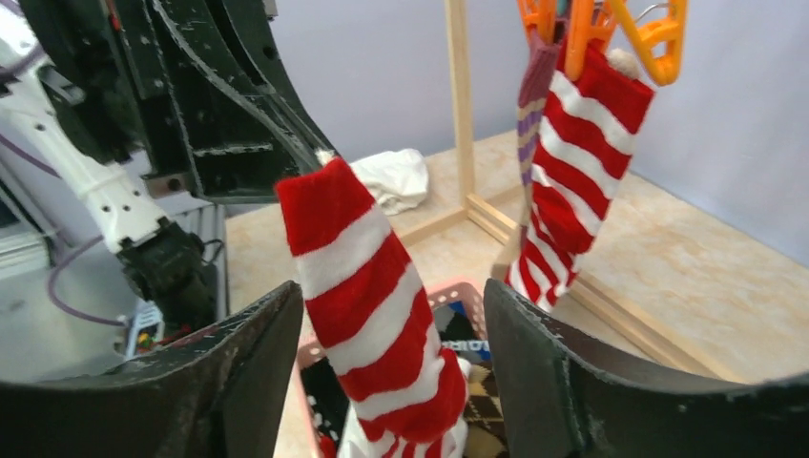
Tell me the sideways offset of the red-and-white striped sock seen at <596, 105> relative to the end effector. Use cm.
Lining my fingers up with the red-and-white striped sock seen at <596, 105> takes a sideways move of 10.7 centimeters right.
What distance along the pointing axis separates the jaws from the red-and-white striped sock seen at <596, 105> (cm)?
Counting only the direction the gripper points, the red-and-white striped sock seen at <596, 105> is ahead of the jaw tips by 11.2 centimeters.
